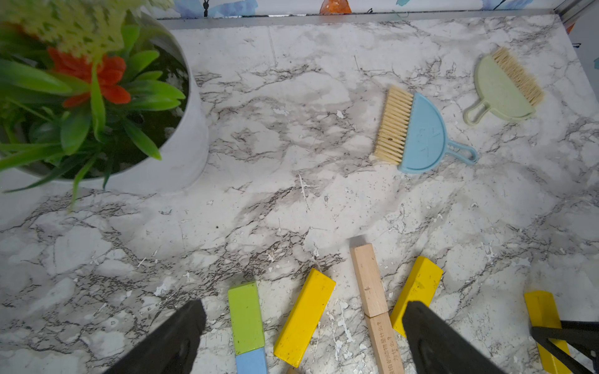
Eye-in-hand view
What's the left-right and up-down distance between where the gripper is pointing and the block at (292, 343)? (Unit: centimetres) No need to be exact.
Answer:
1cm left / 15cm down
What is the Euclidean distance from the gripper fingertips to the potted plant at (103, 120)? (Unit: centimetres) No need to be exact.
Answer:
~13cm
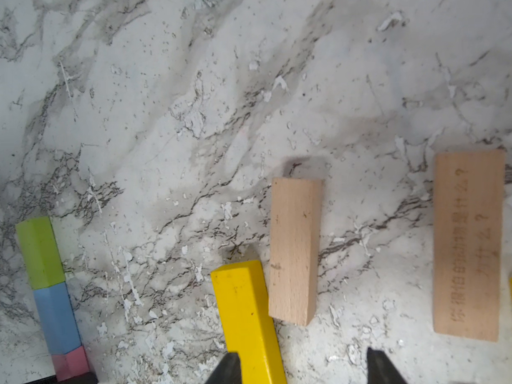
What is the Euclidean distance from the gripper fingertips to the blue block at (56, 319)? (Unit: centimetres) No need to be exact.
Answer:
~28cm
